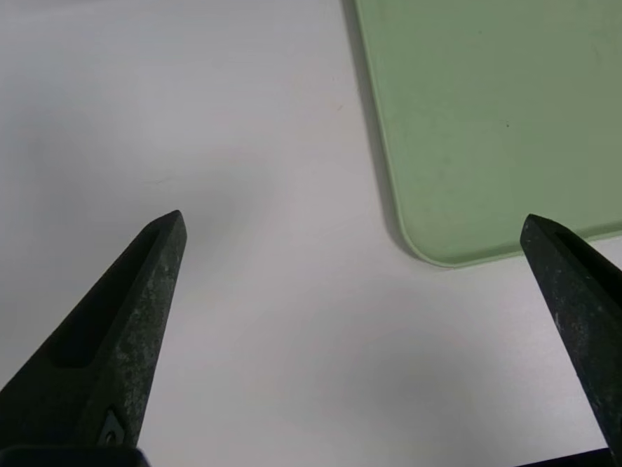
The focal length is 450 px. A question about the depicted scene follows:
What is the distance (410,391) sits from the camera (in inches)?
11.78

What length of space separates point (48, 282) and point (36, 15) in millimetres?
181

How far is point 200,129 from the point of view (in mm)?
307

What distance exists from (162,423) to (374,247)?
0.604 feet

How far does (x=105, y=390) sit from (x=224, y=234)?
0.233 meters

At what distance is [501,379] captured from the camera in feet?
0.982

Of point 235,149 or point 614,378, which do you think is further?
point 235,149

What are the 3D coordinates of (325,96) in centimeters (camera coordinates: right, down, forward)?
(1.0, -9.2, 30.7)

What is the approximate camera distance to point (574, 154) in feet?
0.994

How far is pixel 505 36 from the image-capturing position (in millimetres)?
306

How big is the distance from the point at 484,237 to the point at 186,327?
0.209 m

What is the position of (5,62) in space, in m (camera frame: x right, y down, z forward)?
(-0.207, -0.116, 0.309)

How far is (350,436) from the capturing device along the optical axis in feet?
0.978

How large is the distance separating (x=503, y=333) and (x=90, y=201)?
0.291 m

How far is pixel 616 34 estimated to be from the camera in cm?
30.5

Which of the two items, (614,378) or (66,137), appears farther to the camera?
(66,137)

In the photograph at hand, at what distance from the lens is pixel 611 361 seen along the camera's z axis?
3.33 inches

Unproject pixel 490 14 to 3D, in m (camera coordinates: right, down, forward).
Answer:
(0.123, -0.149, 0.307)

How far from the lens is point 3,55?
0.309m

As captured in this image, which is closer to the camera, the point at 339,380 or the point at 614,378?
the point at 614,378

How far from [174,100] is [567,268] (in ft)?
0.897
